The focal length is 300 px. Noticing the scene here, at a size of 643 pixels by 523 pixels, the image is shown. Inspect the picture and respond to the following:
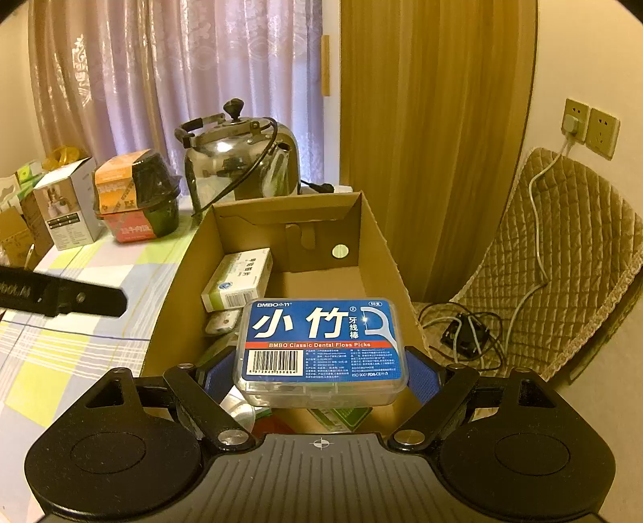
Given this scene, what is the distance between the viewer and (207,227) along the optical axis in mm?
366

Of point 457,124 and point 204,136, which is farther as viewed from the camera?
point 457,124

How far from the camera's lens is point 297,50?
3.599 feet

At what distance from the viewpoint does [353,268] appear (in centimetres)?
47.4

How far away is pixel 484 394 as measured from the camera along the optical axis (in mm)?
78

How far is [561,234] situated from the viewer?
467 millimetres

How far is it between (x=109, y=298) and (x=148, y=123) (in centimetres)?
156.2

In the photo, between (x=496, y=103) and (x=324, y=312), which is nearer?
(x=324, y=312)

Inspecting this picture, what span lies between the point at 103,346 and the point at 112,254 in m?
0.258

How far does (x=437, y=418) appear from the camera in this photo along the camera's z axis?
64 millimetres

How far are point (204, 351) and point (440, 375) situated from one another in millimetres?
286

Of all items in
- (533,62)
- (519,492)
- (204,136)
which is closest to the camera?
(519,492)

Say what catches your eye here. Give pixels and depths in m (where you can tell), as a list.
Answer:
- steel kettle (241, 161): 0.452 m
- floss box (322, 350): 0.120 m
- black bar (60, 295)
- quilted chair cover (563, 249): 0.461 m

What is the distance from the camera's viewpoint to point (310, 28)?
1.022m

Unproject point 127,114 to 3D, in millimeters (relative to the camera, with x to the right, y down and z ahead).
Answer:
(-1017, -868, 1170)

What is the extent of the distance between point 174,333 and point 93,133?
5.765 feet

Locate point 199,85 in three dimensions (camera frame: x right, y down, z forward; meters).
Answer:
(-0.602, -0.956, 1.182)

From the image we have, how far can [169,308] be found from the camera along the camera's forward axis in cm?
25.2
